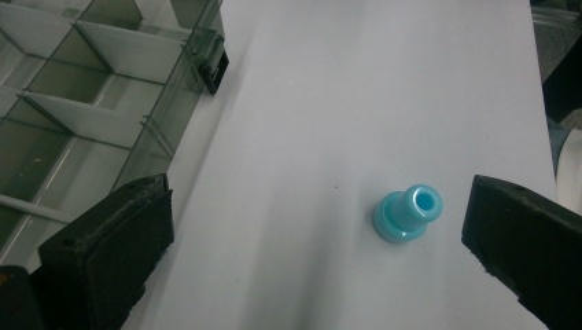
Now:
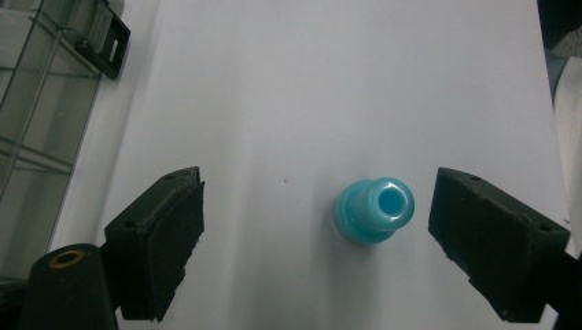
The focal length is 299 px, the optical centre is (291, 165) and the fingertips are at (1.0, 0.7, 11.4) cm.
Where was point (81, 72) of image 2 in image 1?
[192, 87]
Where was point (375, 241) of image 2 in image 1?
[408, 239]
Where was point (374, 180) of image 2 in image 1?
[412, 185]
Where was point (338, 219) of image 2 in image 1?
[377, 220]
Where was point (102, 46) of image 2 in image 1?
[214, 69]
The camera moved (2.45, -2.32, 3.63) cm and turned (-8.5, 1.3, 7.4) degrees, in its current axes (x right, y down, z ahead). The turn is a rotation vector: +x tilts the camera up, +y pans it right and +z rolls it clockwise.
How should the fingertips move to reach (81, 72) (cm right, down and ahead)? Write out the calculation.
Same point in image 1: (192, 87)
Lens distortion: small
With the camera's turn undone = (192, 87) rotated by (8.5, -1.3, -7.4) degrees = (167, 52)
Parallax in x = 167 − 81 = 86 px
Pixels from centre = 167 − 291 = -124 px
Depth = (focal length × move right − pixels from centre × move ahead) ÷ parallax = (299 × 2.45 − (-124) × 3.63) ÷ 86 = (732.55 − (-450.12)) ÷ 86 = 1182.67 ÷ 86 = 13.8 cm
Right of the camera = (x − centre x) × depth ÷ focal length = (81 − 291) × 13.8 ÷ 299 = -9.7 cm
Down from the camera = (y − centre y) × depth ÷ focal length = (72 − 165) × 13.8 ÷ 299 = -4.3 cm
Offset = (right, down, depth) − fingertips = (-9.7, -4.3, 13.8) − (1.0, 0.7, 11.4) = (-10.7, -5.0, 2.4) cm
Is that point where the fingertips would close? no
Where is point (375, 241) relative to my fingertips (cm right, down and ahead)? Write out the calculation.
Same point in image 1: (408, 239)
Lens distortion: small
With the camera's turn undone = (408, 239) rotated by (8.5, -1.3, -7.4) degrees = (403, 178)
Parallax in y = 178 − 241 = -63 px
Pixels from centre = 178 − 165 = 13 px
Depth = (focal length × move down − pixels from centre × move ahead) ÷ parallax = (299 × (-2.32) − 13 × 3.63) ÷ (-63) = (-693.68 − 47.19) ÷ (-63) = -740.87 ÷ (-63) = 11.8 cm
Right of the camera = (x − centre x) × depth ÷ focal length = (375 − 291) × 11.8 ÷ 299 = 3.3 cm
Down from the camera = (y − centre y) × depth ÷ focal length = (241 − 165) × 11.8 ÷ 299 = 3.0 cm
Offset = (right, down, depth) − fingertips = (3.3, 3.0, 11.8) − (1.0, 0.7, 11.4) = (2.3, 2.3, 0.4) cm
Is that point where the fingertips would close? no
